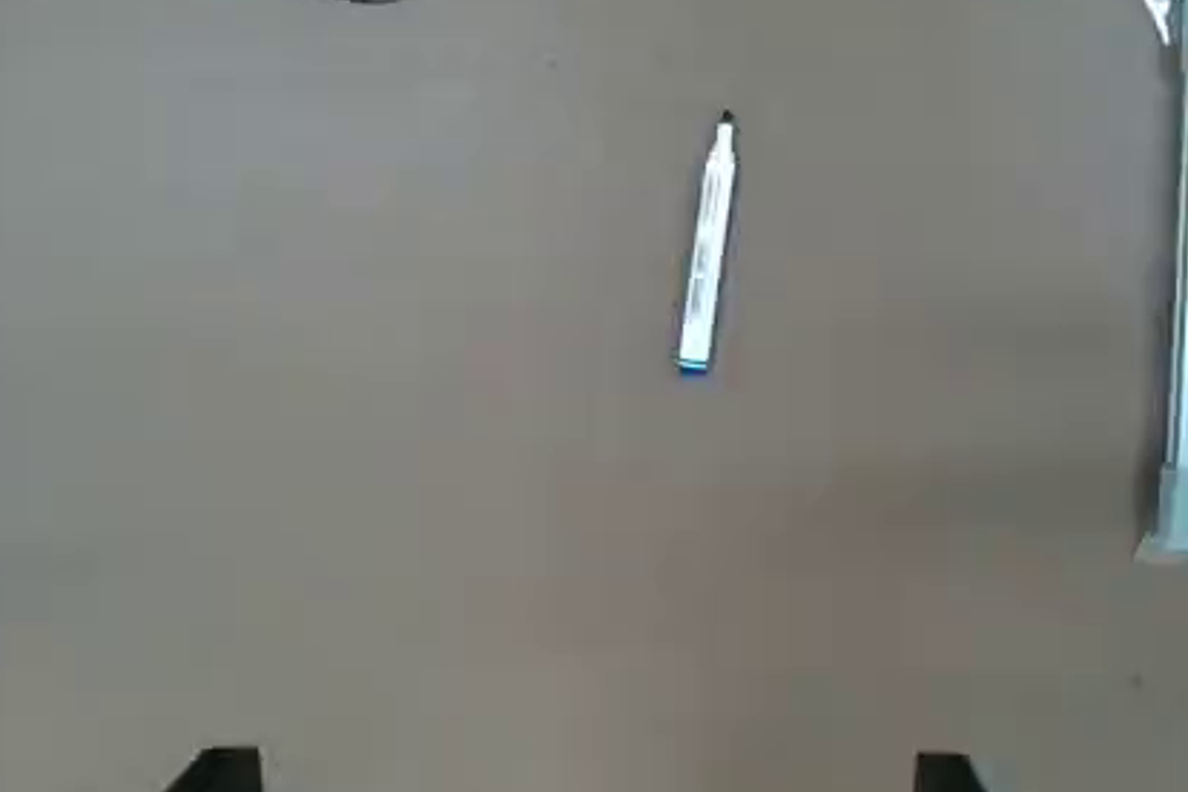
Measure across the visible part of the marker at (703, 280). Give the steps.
True size ~ 13.5 cm
Opposite edges: (691, 375), (725, 116)
Apparent size = sqrt((725 - 691)**2 + (375 - 116)**2) = 261 px
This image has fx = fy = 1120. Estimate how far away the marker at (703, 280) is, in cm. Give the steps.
Depth = focal length * true size / apparent size = 1120 * 13.5 / 261 = 57.9 cm
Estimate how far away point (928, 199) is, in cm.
58.2
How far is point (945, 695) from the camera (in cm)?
62.9
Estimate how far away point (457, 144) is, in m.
0.584
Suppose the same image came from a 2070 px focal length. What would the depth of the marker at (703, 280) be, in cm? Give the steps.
Depth = focal length * true size / apparent size = 2070 * 13.5 / 261 = 107.1 cm
